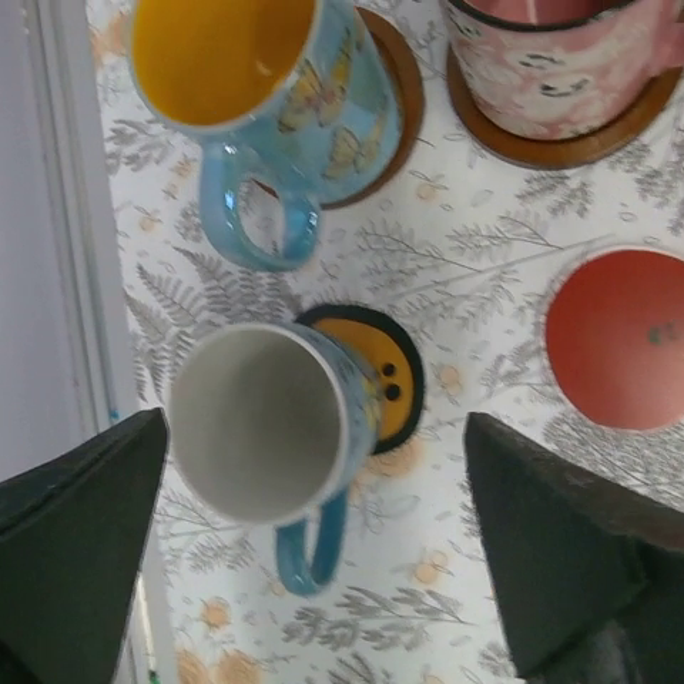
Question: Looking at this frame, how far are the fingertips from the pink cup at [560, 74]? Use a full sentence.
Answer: Distance from the claw tips to the pink cup at [560, 74] is estimated at 0.156 meters.

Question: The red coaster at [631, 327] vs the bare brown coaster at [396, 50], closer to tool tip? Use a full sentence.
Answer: The hand is nearer to either the red coaster at [631, 327] or the bare brown coaster at [396, 50], and that one is the red coaster.

